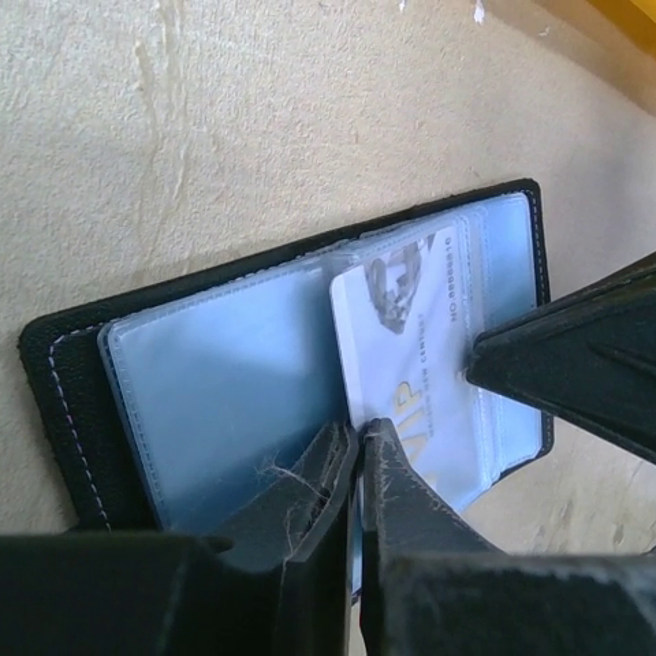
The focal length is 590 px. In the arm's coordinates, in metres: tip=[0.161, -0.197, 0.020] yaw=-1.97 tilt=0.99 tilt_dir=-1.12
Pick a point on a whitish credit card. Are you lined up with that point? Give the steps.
Whitish credit card: pixel (406, 356)
Spot straight below the gripper: (329, 422)
Error right in the picture: about 0.017 m
Error up in the picture: about 0.017 m
Picture right, in the arm's axes = (cos(yaw), sin(yaw)) = (cos(-1.97), sin(-1.97)) = (-0.389, -0.921)
Picture up, in the arm's axes = (-sin(yaw), cos(yaw)) = (0.921, -0.389)
Move = error right * picture right + error up * picture up = 0.017 * (-0.389, -0.921) + 0.017 * (0.921, -0.389) = (0.009, -0.022) m
Goal = tip + move = (0.161, -0.197) + (0.009, -0.022) = (0.170, -0.219) m
Distance to move = sqrt(0.009^2 + (-0.022)^2) = 0.024 m
Lined up (within 0.02 m)? 0.024 >= 0.02, so no
